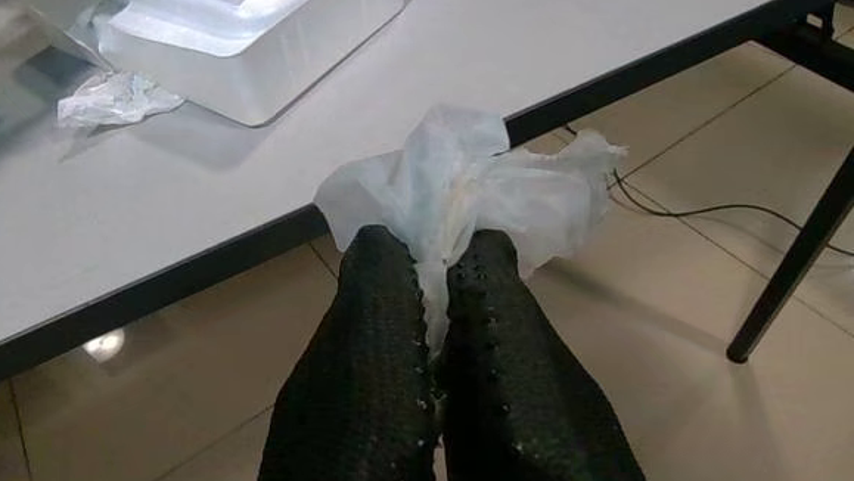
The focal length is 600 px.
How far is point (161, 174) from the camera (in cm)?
21.8
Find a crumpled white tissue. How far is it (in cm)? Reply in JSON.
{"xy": [480, 183], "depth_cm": 9.1}
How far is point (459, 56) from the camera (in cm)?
24.2
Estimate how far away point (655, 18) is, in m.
0.240
